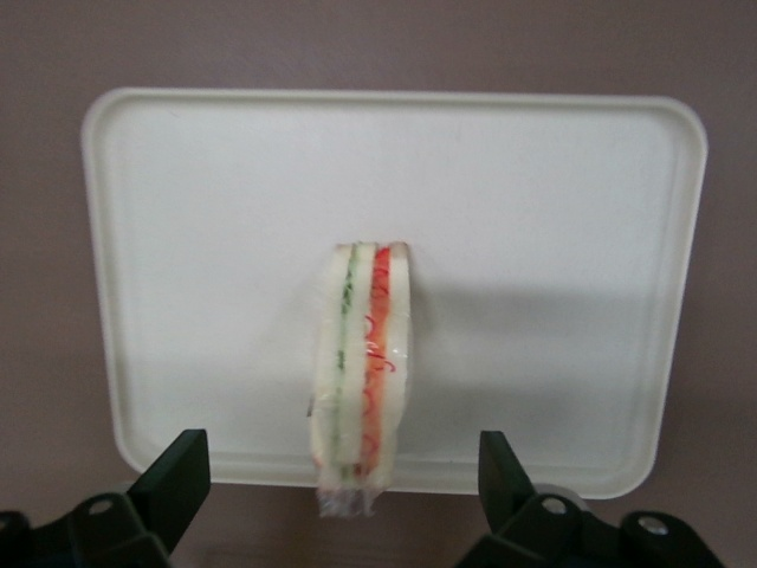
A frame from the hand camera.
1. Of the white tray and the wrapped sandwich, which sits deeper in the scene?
the white tray
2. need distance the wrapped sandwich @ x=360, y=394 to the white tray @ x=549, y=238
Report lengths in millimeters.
157 mm
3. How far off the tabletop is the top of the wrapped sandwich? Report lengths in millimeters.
83 mm
